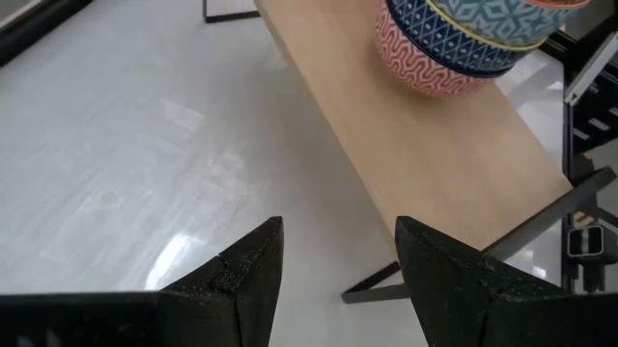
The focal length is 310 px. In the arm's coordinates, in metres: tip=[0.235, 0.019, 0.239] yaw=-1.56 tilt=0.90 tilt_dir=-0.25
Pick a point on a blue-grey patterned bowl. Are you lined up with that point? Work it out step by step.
Blue-grey patterned bowl: at (462, 49)
Where the gripper would land if lowered vertically: (250, 307)
Gap right in the picture ≈ 0.090 m
Gap up in the picture ≈ 0.131 m
Picture right, in the arm's axes = (cos(yaw), sin(yaw)) = (cos(-1.56), sin(-1.56)) = (0.011, -1.000)
Picture up, in the arm's axes = (-sin(yaw), cos(yaw)) = (1.000, 0.011)
Move = gap right × picture right + gap up × picture up = 0.090 × (0.011, -1.000) + 0.131 × (1.000, 0.011) = (0.132, -0.089) m
New position = tip + move = (0.235, 0.019) + (0.132, -0.089) = (0.367, -0.070) m
Length of the move = √(0.132² + (-0.089)²) = 0.159 m
Lined up (within 0.02 m)? 0.159 ≥ 0.02, so no
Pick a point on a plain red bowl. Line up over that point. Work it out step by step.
Plain red bowl: at (423, 73)
Where the gripper would land if lowered vertically: (250, 307)
Gap right in the picture ≈ 0.083 m
Gap up in the picture ≈ 0.138 m
Picture right, in the arm's axes = (cos(yaw), sin(yaw)) = (cos(-1.56), sin(-1.56)) = (0.011, -1.000)
Picture up, in the arm's axes = (-sin(yaw), cos(yaw)) = (1.000, 0.011)
Move = gap right × picture right + gap up × picture up = 0.083 × (0.011, -1.000) + 0.138 × (1.000, 0.011) = (0.139, -0.081) m
New position = tip + move = (0.235, 0.019) + (0.139, -0.081) = (0.374, -0.062) m
Length of the move = √(0.139² + (-0.081)²) = 0.161 m
Lined up to begin with (within 0.02 m)? 0.161 ≥ 0.02, so no
